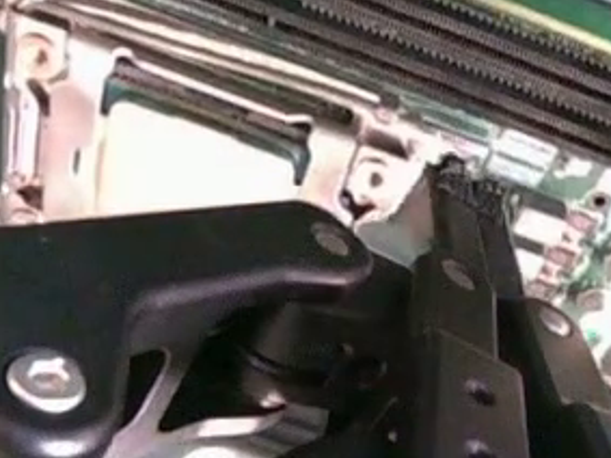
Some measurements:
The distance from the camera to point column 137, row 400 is 3.8 inches.
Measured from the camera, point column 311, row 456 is 3.3 inches away.
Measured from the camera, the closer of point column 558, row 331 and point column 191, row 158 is point column 558, row 331.
